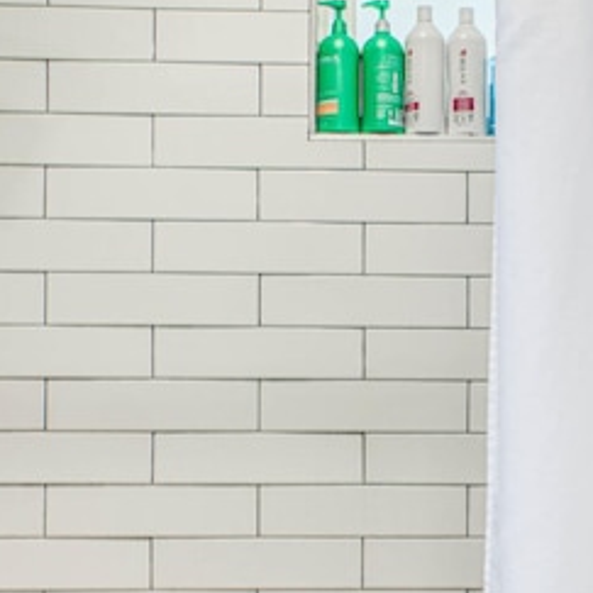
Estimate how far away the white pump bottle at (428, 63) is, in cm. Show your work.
Endpoints: (425, 6), (425, 136)
True size ≈ 26.3 cm
Size in the image = 136 - 6 = 130 px
Focal length ≈ 1270 px
Distance = focal length × true size / size in the image = 1270 × 26.3 / 130 = 256.9 cm
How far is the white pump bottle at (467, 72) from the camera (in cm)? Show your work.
Endpoints: (467, 7), (467, 138)
True size ≈ 26.5 cm
Size in the image = 138 - 7 = 131 px
Distance = focal length × true size / size in the image = 1270 × 26.5 / 131 = 256.9 cm
